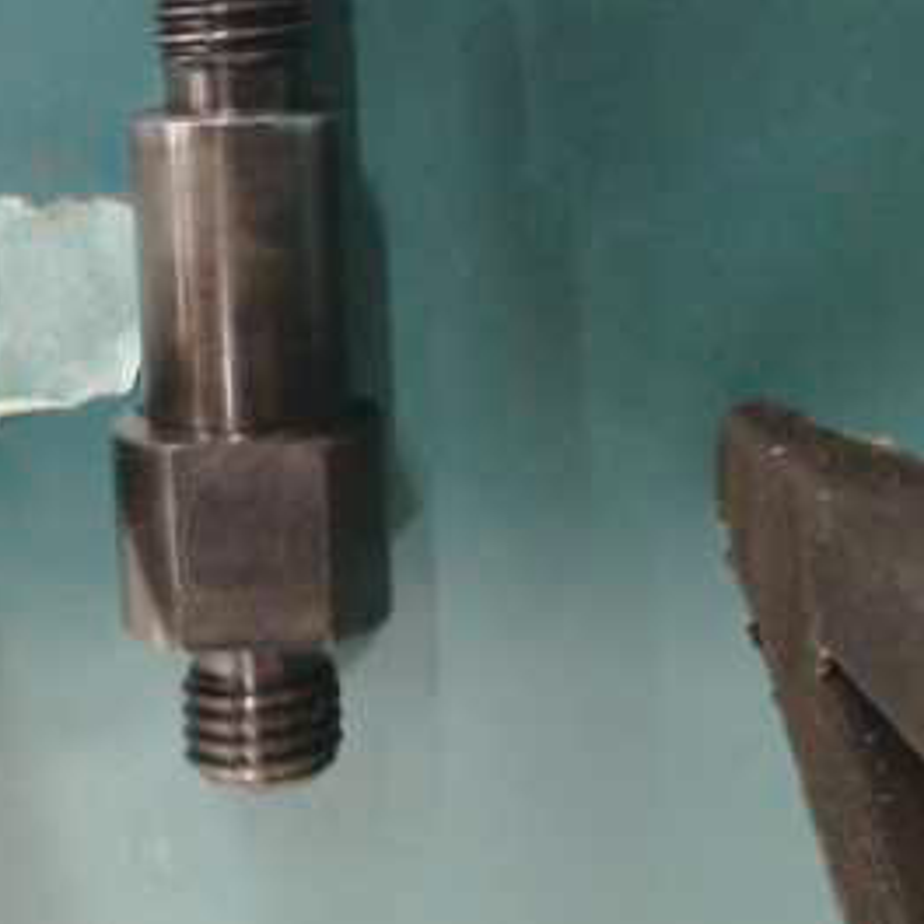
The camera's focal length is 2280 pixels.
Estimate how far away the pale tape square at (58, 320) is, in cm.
16.0
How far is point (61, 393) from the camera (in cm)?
16.3
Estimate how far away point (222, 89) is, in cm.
14.6
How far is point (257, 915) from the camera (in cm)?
17.5
